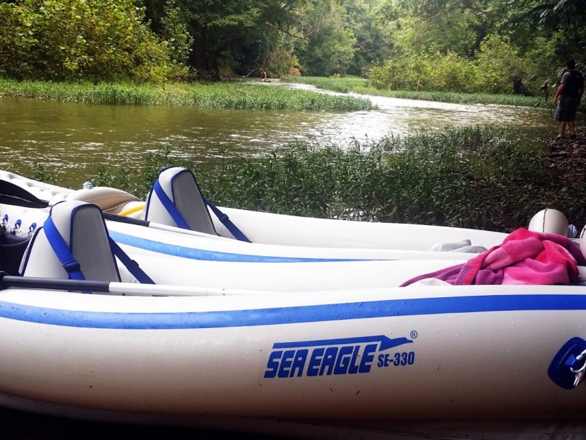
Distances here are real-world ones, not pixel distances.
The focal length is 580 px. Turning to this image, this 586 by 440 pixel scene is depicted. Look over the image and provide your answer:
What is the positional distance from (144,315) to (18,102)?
10372 millimetres

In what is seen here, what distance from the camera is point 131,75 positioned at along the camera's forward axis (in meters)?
15.3

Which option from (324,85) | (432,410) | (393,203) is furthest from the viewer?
(324,85)

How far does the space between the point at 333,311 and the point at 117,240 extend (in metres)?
1.47

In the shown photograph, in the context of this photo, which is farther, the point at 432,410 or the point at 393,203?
the point at 393,203

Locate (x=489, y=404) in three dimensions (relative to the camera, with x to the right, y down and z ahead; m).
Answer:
(0.59, 0.55, 1.76)

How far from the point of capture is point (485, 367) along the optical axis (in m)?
1.70

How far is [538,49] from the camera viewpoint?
18.2m

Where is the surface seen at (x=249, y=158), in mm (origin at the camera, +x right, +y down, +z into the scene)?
(-521, -725, 6869)

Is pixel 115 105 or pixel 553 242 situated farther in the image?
pixel 115 105

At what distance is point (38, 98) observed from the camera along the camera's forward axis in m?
11.5

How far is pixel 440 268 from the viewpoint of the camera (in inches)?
85.5

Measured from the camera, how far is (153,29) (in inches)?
795

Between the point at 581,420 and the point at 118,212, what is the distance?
8.68 feet

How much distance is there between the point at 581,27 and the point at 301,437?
31.3 feet

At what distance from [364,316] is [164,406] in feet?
2.36

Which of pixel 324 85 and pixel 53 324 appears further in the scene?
pixel 324 85

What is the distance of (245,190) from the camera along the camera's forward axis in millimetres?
4511

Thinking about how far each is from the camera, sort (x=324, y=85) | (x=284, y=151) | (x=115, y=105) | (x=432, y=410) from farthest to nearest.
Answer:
(x=324, y=85), (x=115, y=105), (x=284, y=151), (x=432, y=410)

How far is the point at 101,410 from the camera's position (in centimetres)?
210

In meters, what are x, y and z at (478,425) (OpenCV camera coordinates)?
(0.59, 0.66, 1.86)

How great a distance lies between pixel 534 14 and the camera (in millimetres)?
8258

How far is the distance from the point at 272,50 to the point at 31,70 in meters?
17.6
